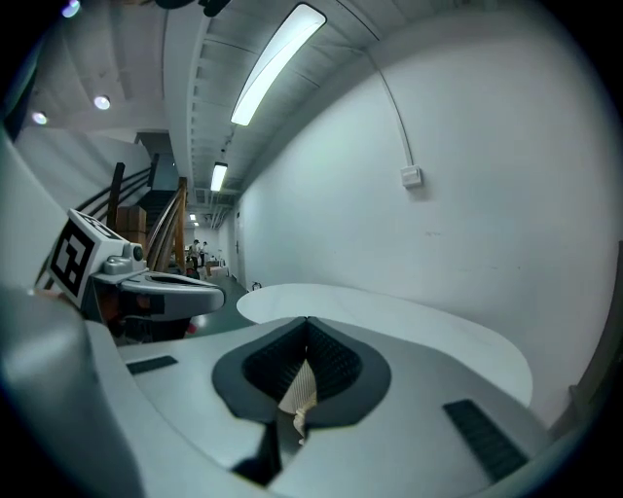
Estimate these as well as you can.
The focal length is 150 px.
1. what is distance of the surface at column 191, row 240 to the camera
4.48 m.
2. What distance is the tabletop at column 389, row 321 from the camera at?
0.46 m.
3. Compare the depth of the surface at column 312, row 228 and the surface at column 274, row 232. Which is farther?
The surface at column 274, row 232.
4. For this image, determine the depth of the surface at column 437, row 233.
0.51 m.
5. What's the range from the camera to the surface at column 294, row 231?
1.38 m.
6. Which is closer: the surface at column 374, row 293, the surface at column 214, row 252?
The surface at column 374, row 293.
7. how far is it the tabletop at column 389, row 321 to the surface at column 191, row 240
6.16 m.
